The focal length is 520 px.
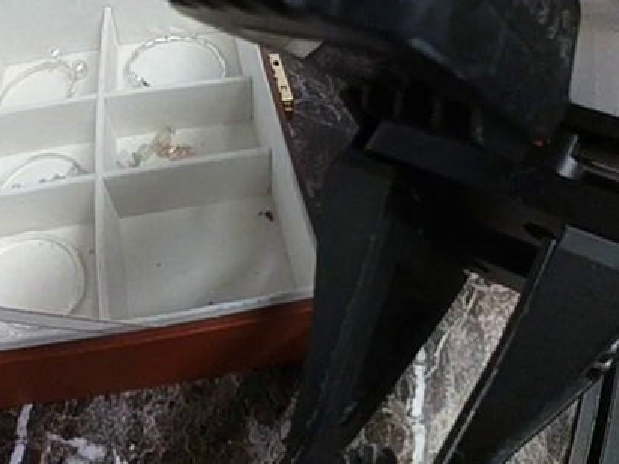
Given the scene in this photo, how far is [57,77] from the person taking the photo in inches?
11.52

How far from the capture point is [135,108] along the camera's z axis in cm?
25.7

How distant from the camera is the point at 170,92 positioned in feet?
0.83

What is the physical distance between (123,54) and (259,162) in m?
0.15

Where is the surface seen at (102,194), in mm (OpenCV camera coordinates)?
(-91, -15, 213)

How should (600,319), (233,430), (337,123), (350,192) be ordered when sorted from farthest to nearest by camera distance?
(337,123), (233,430), (350,192), (600,319)

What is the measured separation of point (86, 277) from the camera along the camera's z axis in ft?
0.75

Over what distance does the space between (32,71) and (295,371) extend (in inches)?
9.84

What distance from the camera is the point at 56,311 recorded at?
0.717 ft

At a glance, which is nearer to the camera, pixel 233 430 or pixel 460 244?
pixel 460 244

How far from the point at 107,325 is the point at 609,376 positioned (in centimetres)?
23.2

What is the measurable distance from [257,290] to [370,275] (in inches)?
5.00

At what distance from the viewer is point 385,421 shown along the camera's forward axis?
0.21 m

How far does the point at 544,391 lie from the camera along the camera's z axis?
8.6 centimetres

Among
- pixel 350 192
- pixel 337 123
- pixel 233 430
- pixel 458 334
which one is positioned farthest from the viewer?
pixel 337 123

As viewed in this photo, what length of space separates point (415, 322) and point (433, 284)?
12 millimetres

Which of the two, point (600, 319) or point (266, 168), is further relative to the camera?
point (266, 168)

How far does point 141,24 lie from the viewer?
0.30m

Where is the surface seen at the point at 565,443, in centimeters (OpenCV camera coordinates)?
(11.6, 10.1, 20.5)

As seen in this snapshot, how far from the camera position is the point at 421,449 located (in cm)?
20.4

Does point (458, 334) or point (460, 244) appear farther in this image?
point (458, 334)

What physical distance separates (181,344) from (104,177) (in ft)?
0.30

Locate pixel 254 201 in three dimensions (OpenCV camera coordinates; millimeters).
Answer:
(-27, -15, 256)
